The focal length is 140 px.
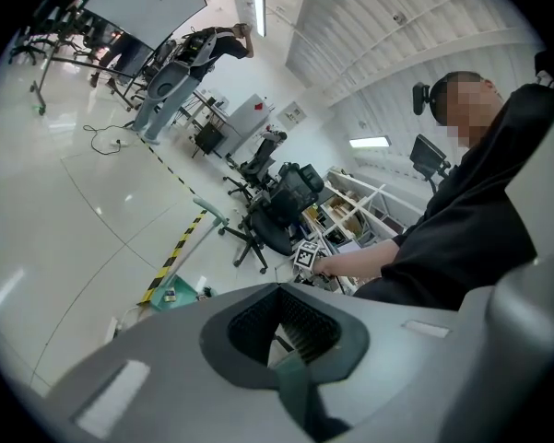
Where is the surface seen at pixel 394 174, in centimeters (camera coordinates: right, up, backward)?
(274.0, 108.3, -259.5)

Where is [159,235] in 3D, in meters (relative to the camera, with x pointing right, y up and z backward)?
(-0.814, -0.101, -0.796)

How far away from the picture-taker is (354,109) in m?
2.29

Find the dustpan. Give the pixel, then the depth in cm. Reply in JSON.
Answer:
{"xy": [178, 294], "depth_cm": 66.4}

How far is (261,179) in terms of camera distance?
209.0cm

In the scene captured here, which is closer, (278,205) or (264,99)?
(278,205)

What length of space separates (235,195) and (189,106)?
2833mm

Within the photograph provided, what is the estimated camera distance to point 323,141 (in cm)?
331.5

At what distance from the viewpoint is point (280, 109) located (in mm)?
2841

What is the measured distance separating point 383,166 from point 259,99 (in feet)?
10.95

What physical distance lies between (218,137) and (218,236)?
81.56 inches

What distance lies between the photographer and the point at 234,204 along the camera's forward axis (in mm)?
2066

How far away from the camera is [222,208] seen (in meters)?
1.71

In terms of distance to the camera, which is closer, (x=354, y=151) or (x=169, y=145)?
(x=169, y=145)

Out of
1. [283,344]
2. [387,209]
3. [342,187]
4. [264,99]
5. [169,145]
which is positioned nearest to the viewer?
[283,344]

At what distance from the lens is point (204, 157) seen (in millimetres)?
2187

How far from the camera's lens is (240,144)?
118.36 inches

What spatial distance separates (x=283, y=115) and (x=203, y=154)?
2159 millimetres
